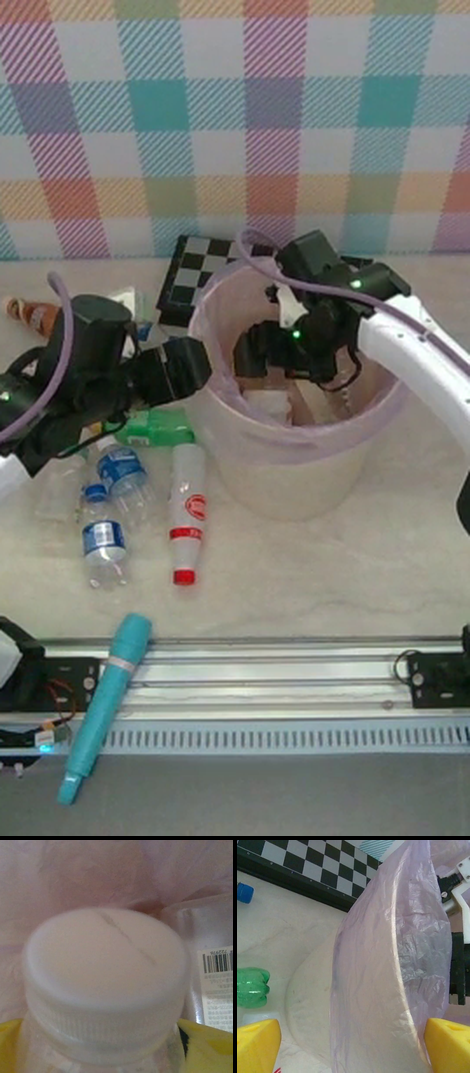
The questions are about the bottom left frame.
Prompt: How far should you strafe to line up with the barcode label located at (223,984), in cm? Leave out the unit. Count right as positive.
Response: +6.9

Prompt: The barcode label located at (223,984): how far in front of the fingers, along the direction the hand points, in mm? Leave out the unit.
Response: 18

